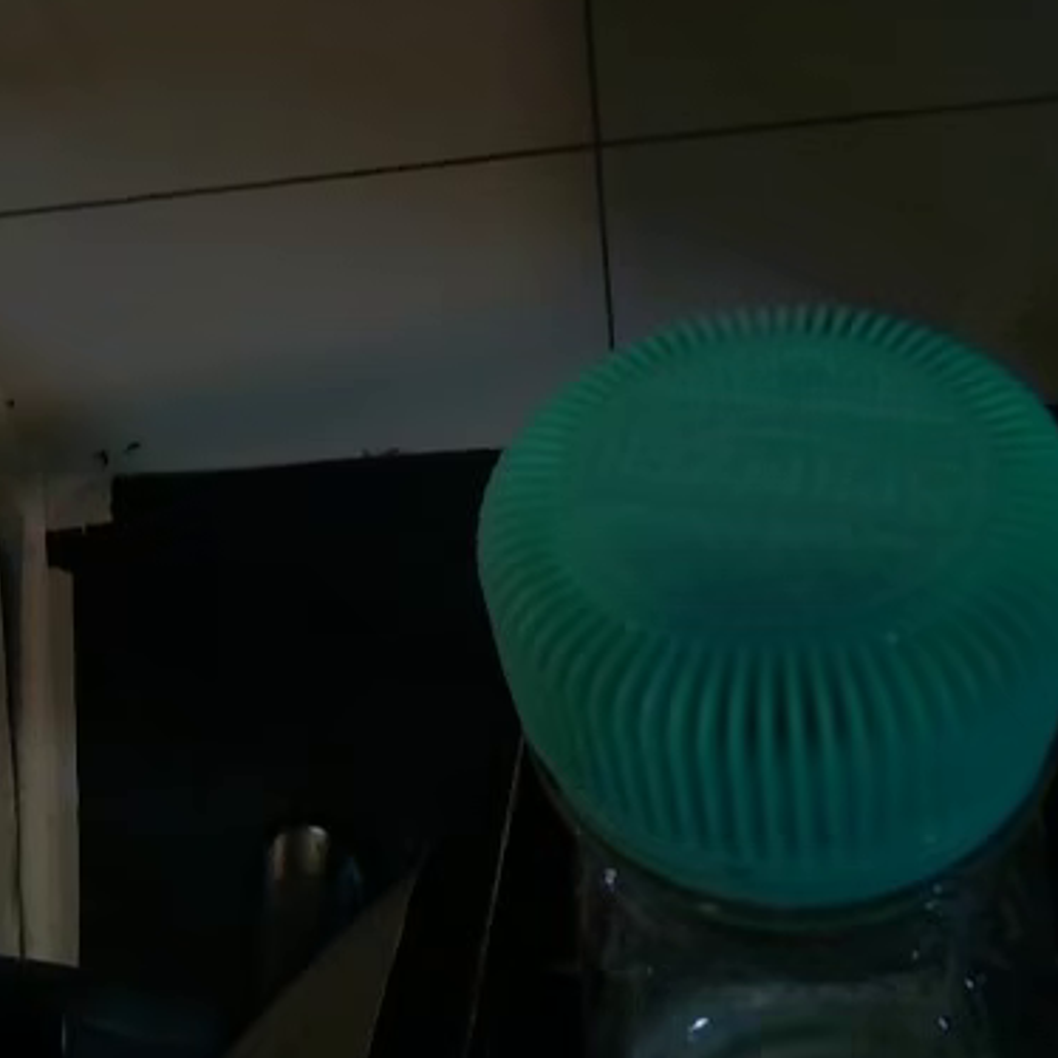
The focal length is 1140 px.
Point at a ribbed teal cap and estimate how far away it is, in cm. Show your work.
Position in the image: (787, 547)
Opposite edges: (785, 309), (785, 906)
Size in the image = 906 - 309 = 597 px
Actual size ≈ 3.7 cm
Distance = focal length * actual size / size in the image = 1140 * 3.7 / 597 = 7.1 cm
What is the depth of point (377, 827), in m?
0.614
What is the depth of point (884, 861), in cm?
6.3
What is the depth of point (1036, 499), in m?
0.071
